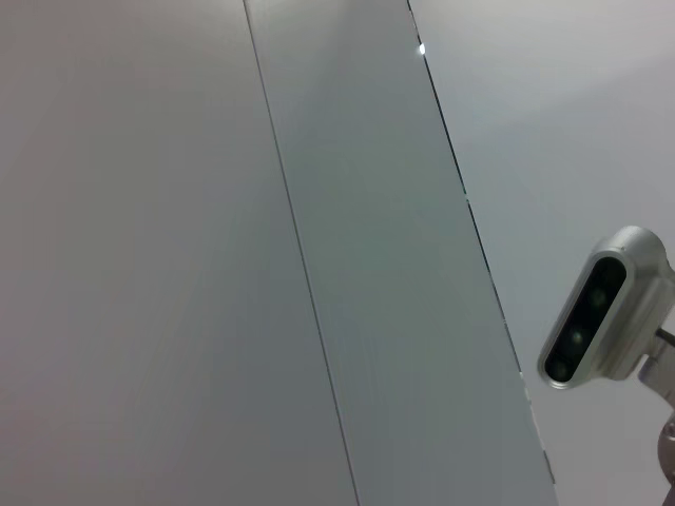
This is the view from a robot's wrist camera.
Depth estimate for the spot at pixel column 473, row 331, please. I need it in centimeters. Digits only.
83.6
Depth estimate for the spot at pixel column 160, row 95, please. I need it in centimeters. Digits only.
56.0
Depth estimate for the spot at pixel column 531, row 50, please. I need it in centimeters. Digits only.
89.8
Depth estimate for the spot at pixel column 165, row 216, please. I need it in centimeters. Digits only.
51.5
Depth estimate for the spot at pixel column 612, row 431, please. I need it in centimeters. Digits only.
81.9
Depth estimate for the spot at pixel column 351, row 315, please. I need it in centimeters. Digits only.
65.5
